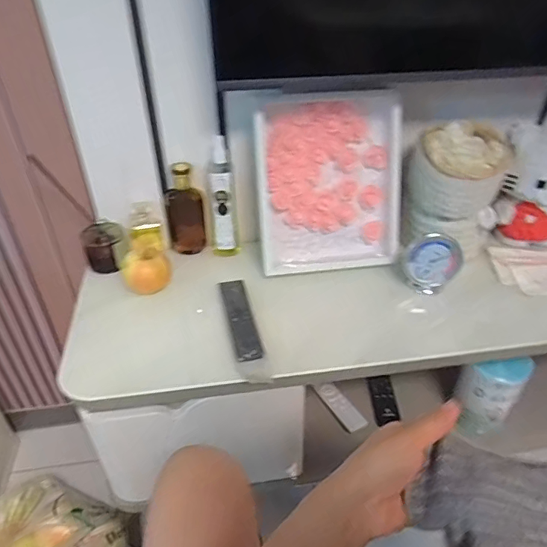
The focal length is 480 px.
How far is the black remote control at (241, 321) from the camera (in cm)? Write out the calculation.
Edge pixels: (231, 281), (250, 361)
True size across the line of sight ≈ 11.8 cm
Size in the image = √((250 − 231)² + (361 − 281)²) = 82 px
Depth = focal length × true size / size in the image = 480 × 11.8 / 82 = 69.1 cm
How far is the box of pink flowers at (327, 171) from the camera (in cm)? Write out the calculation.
Edge pixels: (327, 93), (327, 271)
True size across the line of sight ≈ 28.3 cm
Size in the image = 271 − 93 = 178 px
Depth = focal length × true size / size in the image = 480 × 28.3 / 178 = 76.3 cm
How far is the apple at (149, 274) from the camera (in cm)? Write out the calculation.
Edge pixels: (121, 272), (171, 272)
True size across the line of sight ≈ 7.9 cm
Size in the image = 171 − 121 = 50 px
Depth = focal length × true size / size in the image = 480 × 7.9 / 50 = 75.8 cm
